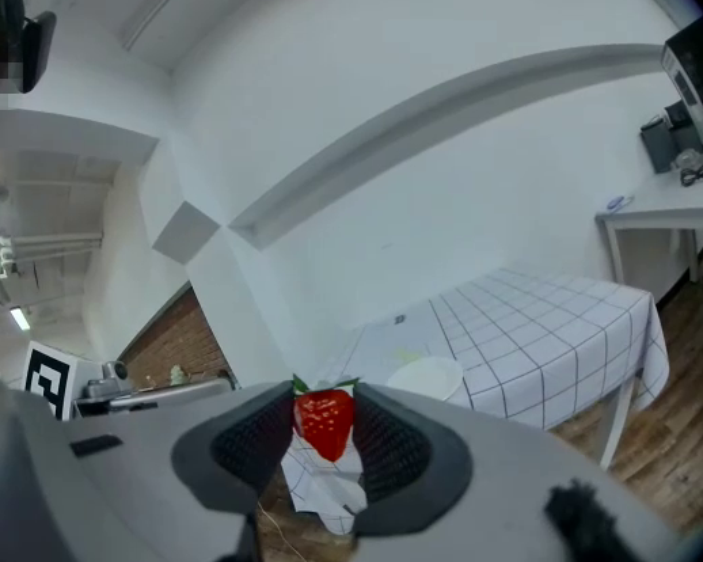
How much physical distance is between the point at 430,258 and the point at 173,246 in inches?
45.25

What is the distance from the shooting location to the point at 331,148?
656 mm

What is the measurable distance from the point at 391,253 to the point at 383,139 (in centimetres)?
45.4

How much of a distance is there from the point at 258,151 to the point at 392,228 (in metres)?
0.625

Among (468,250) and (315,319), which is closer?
(468,250)

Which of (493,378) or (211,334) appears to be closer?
(493,378)

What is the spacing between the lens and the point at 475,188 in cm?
67.9

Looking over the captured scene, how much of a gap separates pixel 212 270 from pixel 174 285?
1.586 ft

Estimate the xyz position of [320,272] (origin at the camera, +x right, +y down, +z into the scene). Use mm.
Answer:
(-131, -38, 872)

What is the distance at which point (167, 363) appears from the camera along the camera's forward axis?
1.344 m

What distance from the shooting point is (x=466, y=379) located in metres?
0.319

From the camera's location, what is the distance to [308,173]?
744mm

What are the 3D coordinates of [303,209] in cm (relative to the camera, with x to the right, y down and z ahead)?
(-20.3, -30.9, 83.6)

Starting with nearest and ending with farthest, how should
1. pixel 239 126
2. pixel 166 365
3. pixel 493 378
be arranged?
pixel 493 378 < pixel 239 126 < pixel 166 365

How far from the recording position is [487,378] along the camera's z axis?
296 mm

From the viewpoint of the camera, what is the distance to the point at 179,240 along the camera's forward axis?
2.434ft

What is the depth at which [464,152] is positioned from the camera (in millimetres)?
660

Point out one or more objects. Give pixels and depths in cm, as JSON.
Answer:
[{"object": "plate", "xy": [425, 378], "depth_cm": 36.9}, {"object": "red strawberry", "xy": [327, 421], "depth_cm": 9.4}]
